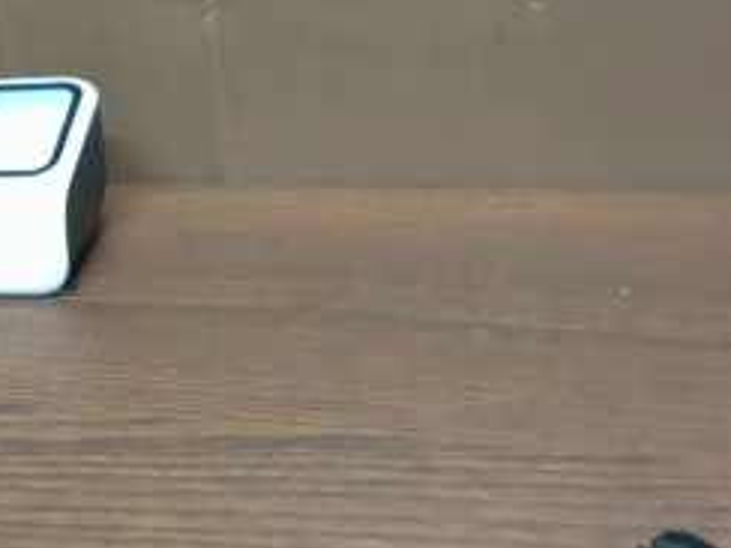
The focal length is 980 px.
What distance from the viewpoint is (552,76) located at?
61.0 cm

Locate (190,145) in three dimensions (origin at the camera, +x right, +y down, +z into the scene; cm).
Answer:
(-12.0, -8.8, 65.4)

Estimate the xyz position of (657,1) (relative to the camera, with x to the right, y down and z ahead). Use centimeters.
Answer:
(16.1, -15.5, 58.4)

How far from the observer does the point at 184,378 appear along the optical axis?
0.46 meters

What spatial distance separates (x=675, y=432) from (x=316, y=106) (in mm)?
309

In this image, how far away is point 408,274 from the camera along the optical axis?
548mm

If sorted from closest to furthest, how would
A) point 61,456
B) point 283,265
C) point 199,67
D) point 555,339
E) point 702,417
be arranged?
1. point 61,456
2. point 702,417
3. point 555,339
4. point 283,265
5. point 199,67

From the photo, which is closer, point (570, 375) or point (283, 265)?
point (570, 375)

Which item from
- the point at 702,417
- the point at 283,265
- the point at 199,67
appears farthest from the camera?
the point at 199,67

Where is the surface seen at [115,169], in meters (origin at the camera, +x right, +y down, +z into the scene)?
(-0.177, -0.074, 0.669)

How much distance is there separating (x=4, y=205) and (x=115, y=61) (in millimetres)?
170

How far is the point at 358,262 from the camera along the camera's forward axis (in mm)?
563

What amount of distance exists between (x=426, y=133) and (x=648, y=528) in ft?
1.04

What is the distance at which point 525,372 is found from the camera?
1.530ft

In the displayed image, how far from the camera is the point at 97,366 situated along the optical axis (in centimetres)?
46.5

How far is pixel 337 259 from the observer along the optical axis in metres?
0.57

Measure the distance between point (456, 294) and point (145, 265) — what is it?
17.7 cm

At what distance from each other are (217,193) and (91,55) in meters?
0.13

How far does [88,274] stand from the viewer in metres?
0.55

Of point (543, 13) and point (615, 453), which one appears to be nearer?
point (615, 453)

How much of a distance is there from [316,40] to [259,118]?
0.214 ft

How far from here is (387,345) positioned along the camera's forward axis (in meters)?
0.48

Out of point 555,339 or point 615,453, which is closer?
point 615,453
